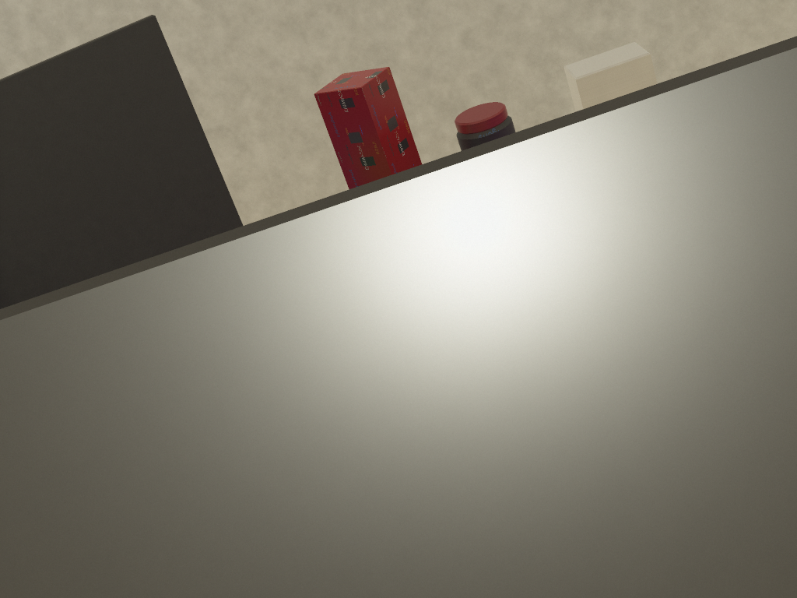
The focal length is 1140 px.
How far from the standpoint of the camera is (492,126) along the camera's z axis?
1.403m

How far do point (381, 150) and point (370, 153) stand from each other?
0.060ft

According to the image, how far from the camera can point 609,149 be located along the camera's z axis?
696mm

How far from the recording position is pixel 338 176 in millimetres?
3779

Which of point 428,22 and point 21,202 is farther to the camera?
point 428,22

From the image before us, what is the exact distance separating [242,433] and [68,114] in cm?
37.5

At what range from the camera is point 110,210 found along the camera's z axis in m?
1.013

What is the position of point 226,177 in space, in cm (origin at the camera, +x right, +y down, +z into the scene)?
(-58.1, -41.1, 383.1)

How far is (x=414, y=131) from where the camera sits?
3.670m

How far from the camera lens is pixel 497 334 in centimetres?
74.3

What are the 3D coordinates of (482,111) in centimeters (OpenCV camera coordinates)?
(10.6, -23.5, 142.6)

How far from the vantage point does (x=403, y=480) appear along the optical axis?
78.4cm

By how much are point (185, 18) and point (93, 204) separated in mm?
2732

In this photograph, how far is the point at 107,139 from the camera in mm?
996

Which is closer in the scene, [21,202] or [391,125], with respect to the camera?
[21,202]

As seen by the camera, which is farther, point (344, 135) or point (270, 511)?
point (344, 135)

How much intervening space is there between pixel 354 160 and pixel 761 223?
763 millimetres
